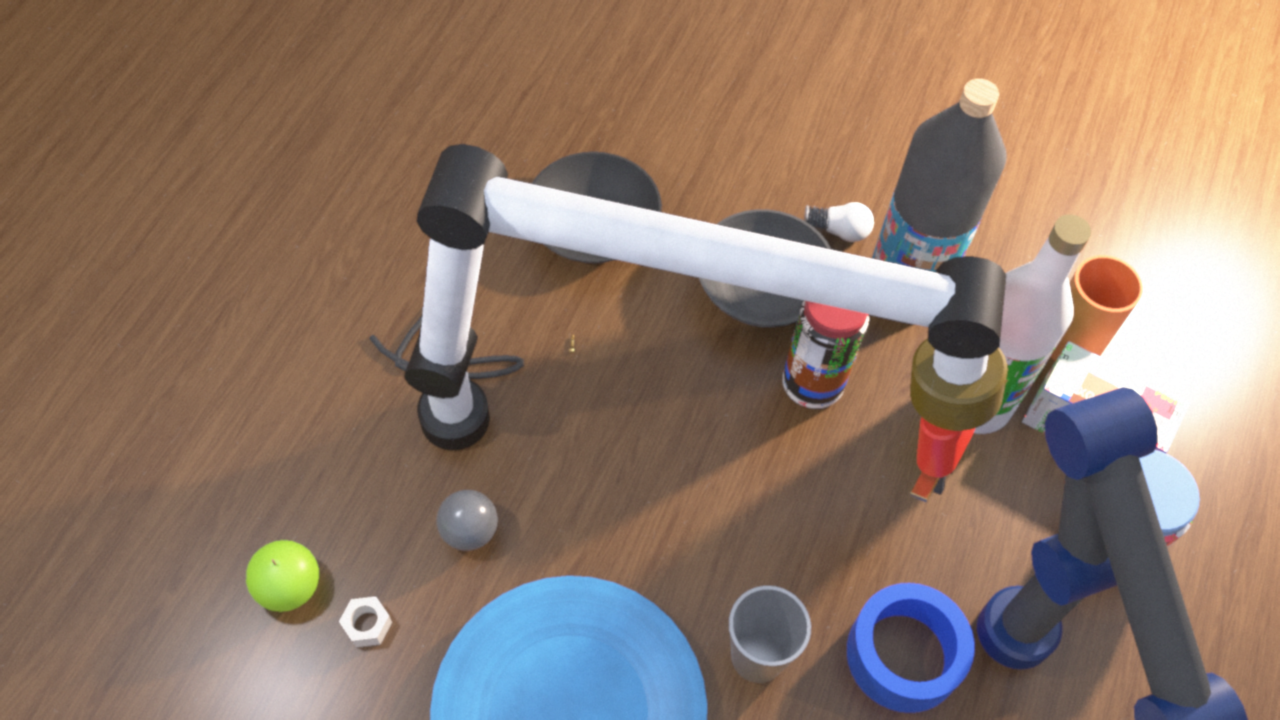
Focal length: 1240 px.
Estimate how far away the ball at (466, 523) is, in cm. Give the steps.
Real span ≈ 5.5 cm
Opposite edges: (466, 490), (466, 550)
Span in pixels = 550 - 490 = 60 px
Depth = focal length · real span / span in pixels = 1240 · 5.5 / 60 = 113.7 cm
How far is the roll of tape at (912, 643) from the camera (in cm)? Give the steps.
Real span ≈ 11.3 cm
Opposite edges: (866, 694), (951, 601)
Span in pixels = √((951 - 866)² + (694 - 601)²) = 126 px
Depth = focal length · real span / span in pixels = 1240 · 11.3 / 126 = 111.2 cm
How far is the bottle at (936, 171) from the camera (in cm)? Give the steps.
Real span ≈ 8.5 cm
Opposite edges: (904, 161), (993, 191)
Span in pixels = √((993 - 904)² + (191 - 161)²) = 94 px
Depth = focal length · real span / span in pixels = 1240 · 8.5 / 94 = 112.1 cm
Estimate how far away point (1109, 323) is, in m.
1.223
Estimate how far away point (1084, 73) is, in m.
1.507
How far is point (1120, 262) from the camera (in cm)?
123.4
